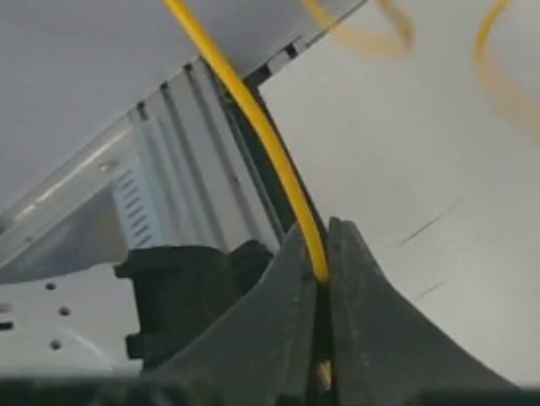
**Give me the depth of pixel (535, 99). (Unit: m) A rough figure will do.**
0.51 metres.

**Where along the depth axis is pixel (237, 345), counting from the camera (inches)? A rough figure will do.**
3 inches.

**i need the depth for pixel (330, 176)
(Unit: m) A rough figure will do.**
0.58 metres.

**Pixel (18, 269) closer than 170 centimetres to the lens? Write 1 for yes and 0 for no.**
1

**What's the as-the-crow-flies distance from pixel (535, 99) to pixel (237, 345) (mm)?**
467 millimetres.

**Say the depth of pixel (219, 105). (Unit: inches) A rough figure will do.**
27 inches.

